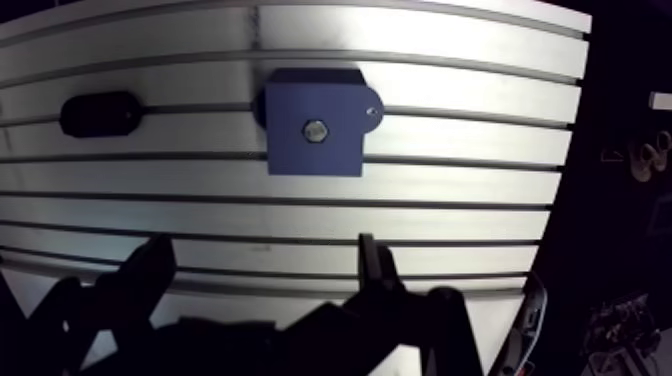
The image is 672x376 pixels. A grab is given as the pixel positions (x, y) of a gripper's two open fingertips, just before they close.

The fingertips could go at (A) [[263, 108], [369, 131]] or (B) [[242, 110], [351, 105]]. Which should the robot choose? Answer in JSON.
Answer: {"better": "A", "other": "finger_hits_object"}

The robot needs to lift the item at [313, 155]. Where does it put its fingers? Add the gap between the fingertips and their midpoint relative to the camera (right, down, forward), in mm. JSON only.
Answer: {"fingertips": [[263, 118], [372, 121]], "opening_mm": 90, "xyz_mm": [-12, -65, 310]}

